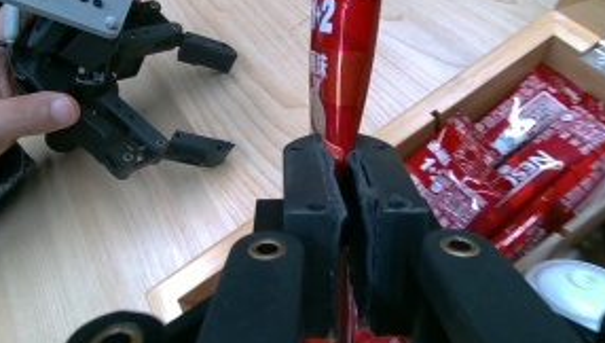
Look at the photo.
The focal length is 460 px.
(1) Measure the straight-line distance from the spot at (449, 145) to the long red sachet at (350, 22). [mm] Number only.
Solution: 115
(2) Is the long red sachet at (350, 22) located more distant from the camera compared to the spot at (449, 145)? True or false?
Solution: False
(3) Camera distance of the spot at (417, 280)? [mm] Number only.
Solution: 74
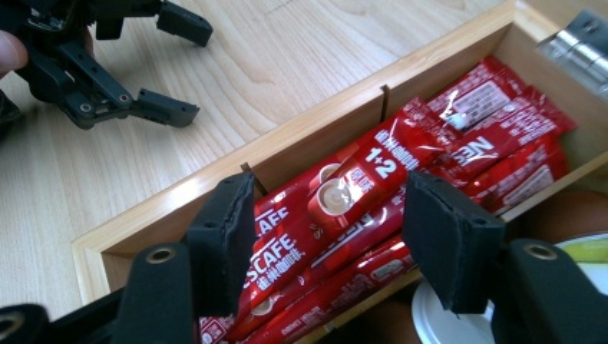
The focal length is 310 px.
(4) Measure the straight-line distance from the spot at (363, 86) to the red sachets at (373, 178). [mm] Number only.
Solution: 43
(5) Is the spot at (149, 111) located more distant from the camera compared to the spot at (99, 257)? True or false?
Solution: True
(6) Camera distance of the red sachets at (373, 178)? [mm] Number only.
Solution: 123
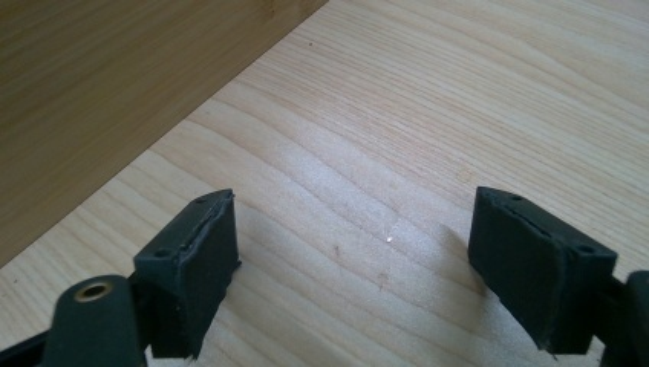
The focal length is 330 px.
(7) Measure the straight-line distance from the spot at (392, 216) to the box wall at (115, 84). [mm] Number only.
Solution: 96
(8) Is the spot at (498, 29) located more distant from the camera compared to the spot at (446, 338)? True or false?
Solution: True
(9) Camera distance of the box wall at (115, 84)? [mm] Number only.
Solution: 101
